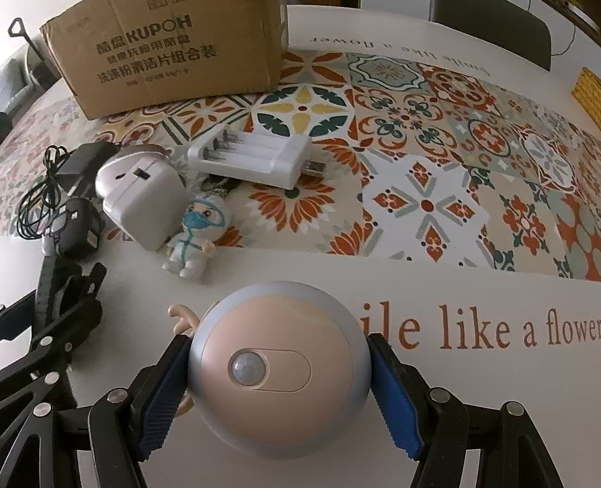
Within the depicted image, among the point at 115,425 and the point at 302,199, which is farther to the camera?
the point at 302,199

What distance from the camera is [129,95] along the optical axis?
0.23 metres

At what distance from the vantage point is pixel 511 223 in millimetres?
171

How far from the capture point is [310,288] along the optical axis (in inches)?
4.16

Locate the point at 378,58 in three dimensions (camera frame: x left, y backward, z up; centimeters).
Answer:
(-10.2, -29.2, 23.3)

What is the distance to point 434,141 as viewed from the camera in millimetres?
211

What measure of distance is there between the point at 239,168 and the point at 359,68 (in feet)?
0.70

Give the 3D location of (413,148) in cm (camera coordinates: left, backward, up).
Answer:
(-9.0, -20.5, 7.7)

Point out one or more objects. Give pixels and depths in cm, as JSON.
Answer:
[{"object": "round pink night light", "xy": [276, 372], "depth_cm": 8.5}]

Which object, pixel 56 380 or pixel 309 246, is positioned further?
pixel 309 246

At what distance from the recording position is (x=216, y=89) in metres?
0.23

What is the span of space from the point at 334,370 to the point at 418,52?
42.4 cm

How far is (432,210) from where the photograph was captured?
0.575ft

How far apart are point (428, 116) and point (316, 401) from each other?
253mm

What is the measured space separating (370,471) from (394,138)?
0.23 meters

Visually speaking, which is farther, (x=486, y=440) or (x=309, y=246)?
(x=309, y=246)

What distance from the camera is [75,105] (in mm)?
301

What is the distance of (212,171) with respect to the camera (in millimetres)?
178
